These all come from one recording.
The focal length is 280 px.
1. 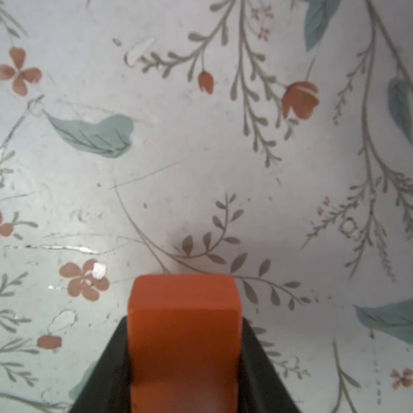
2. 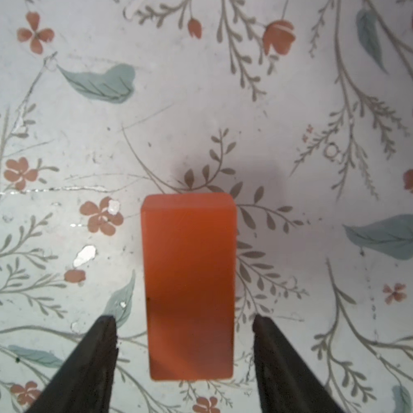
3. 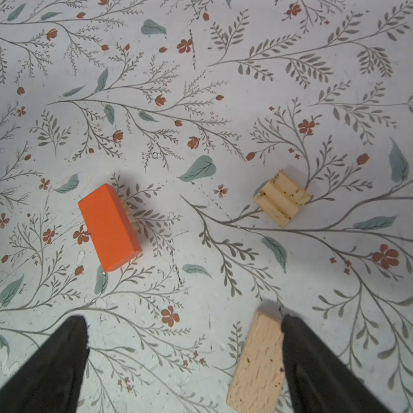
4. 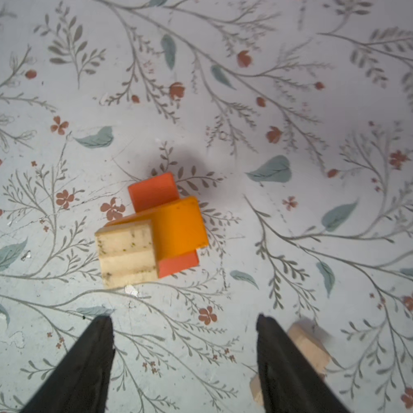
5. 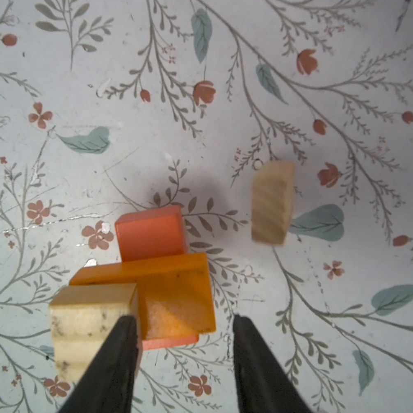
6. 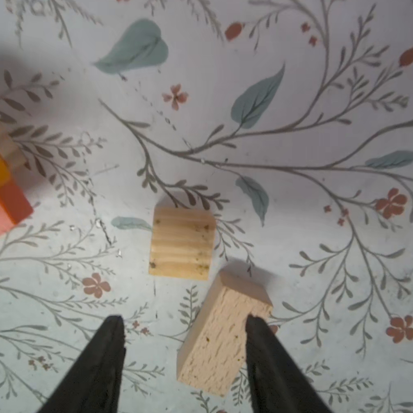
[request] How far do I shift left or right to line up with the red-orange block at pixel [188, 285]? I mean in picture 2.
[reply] right by 0.2 cm
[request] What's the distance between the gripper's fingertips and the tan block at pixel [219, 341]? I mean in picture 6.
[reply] approx. 6.1 cm
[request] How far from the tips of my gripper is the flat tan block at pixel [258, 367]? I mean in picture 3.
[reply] approx. 12.4 cm
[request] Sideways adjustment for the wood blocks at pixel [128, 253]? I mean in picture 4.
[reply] left by 2.9 cm
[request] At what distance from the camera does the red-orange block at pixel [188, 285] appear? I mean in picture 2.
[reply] approx. 8.8 cm
